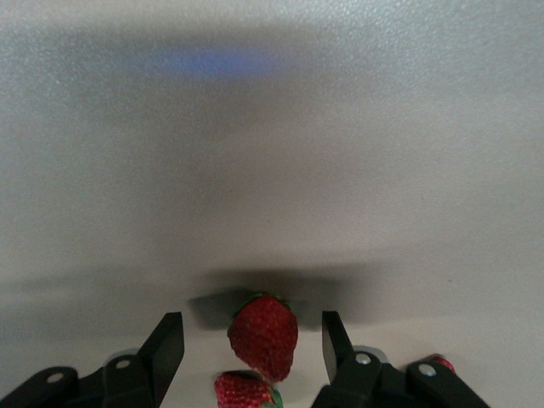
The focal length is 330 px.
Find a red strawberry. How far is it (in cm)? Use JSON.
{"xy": [263, 331], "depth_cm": 14.1}
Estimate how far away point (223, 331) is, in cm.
16.5
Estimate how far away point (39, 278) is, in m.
0.151
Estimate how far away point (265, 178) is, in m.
0.130
